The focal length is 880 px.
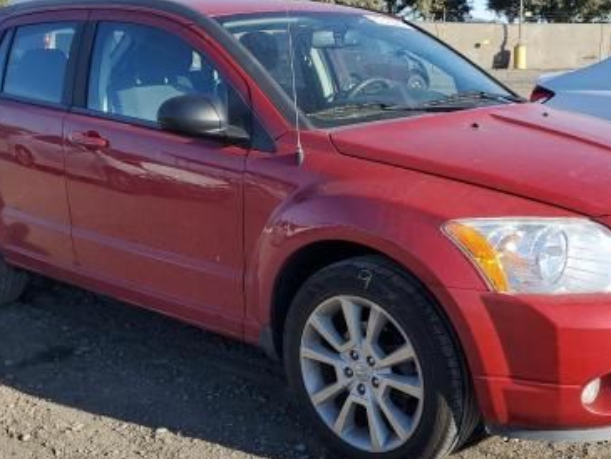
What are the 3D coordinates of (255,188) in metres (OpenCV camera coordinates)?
(-0.19, -0.16, 3.43)

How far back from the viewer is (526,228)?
9.17 feet

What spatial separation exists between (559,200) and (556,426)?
742mm

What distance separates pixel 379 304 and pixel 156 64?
5.54 ft

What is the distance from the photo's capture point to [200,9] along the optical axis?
13.0ft

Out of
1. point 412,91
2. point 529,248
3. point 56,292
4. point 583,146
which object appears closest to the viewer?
point 529,248

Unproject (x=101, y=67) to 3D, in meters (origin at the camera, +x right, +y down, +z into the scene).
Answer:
(-0.96, -0.77, 4.25)

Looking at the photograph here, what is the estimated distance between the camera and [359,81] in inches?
153

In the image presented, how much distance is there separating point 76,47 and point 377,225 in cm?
216

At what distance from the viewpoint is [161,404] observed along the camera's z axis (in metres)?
3.90

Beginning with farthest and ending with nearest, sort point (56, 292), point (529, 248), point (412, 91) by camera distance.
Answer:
point (56, 292), point (412, 91), point (529, 248)

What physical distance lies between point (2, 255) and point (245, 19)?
2.07 metres

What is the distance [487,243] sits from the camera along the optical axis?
2.79 metres

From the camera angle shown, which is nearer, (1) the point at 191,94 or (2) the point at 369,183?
(2) the point at 369,183

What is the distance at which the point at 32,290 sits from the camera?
5.58 meters

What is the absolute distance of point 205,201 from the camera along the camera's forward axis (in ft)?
11.9

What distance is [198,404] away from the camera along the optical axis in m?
3.88

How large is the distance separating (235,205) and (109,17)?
1.31 metres

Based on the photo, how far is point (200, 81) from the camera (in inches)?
149

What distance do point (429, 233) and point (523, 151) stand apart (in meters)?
0.61

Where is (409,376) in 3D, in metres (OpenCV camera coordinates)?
(0.37, 0.52, 3.05)

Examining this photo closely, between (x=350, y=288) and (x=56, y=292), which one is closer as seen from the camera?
(x=350, y=288)
